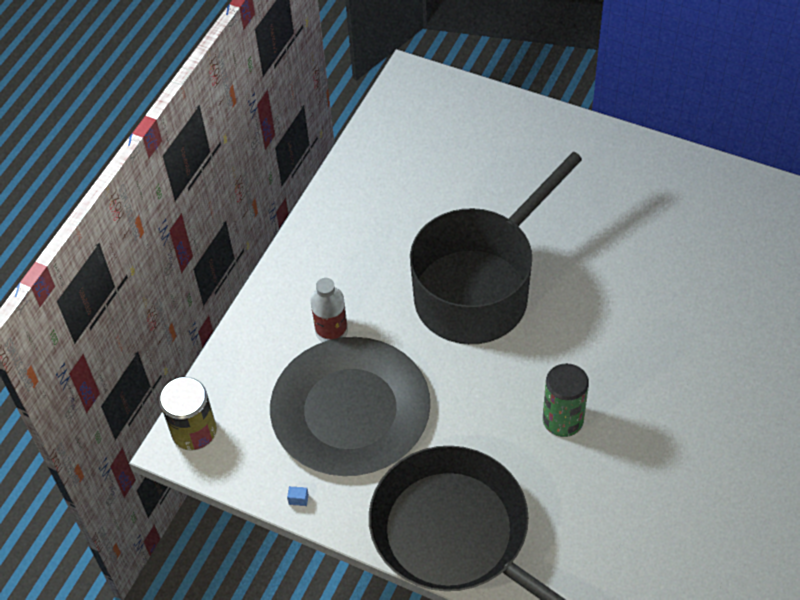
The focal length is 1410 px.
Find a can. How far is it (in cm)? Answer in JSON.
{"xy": [188, 413], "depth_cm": 214.7}
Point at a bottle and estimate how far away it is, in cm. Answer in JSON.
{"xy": [328, 311], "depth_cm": 226.3}
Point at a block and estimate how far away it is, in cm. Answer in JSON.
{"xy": [297, 496], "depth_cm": 215.3}
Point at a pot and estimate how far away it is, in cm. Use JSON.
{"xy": [477, 268], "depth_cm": 241.1}
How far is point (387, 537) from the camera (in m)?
2.130
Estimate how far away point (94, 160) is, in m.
3.514
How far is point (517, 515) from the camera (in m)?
2.122
